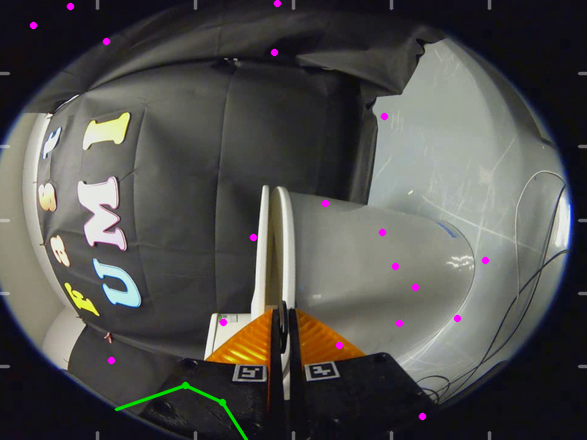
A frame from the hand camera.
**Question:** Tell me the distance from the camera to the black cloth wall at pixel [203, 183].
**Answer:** 64 centimetres

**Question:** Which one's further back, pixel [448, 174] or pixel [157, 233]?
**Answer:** pixel [157, 233]

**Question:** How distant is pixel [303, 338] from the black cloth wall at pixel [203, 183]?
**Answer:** 67 centimetres

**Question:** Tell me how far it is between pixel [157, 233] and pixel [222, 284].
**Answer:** 37 centimetres

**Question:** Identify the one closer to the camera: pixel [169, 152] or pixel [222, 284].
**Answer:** pixel [169, 152]

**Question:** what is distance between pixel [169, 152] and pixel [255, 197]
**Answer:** 38 centimetres

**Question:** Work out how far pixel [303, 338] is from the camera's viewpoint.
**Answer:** 9 centimetres

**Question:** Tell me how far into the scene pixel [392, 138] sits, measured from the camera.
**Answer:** 57 centimetres

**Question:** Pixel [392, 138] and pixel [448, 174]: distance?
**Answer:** 28 centimetres

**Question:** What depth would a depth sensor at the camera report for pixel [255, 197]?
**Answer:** 69 centimetres

